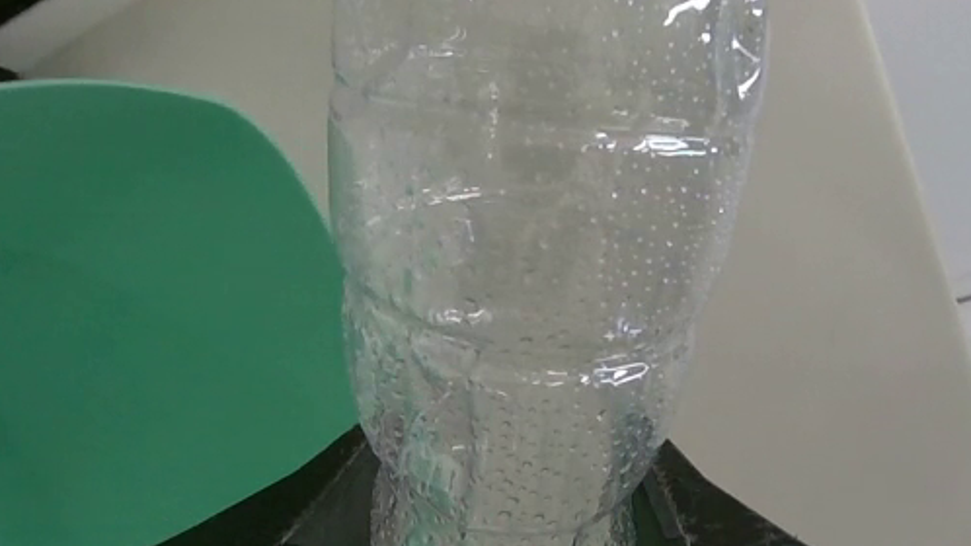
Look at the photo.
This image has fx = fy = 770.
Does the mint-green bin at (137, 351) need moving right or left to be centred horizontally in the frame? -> right
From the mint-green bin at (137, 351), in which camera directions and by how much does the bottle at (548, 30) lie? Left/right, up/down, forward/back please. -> right 190 mm, then up 59 mm, then back 223 mm
